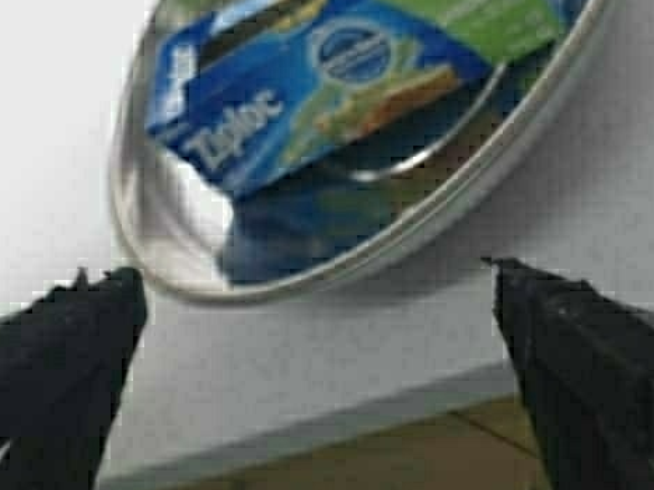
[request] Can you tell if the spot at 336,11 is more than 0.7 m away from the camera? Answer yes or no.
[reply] No
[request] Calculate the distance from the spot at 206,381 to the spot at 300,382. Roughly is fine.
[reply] Looks like 0.06 m.
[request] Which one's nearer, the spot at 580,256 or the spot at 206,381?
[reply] It looks like the spot at 580,256 is nearer.
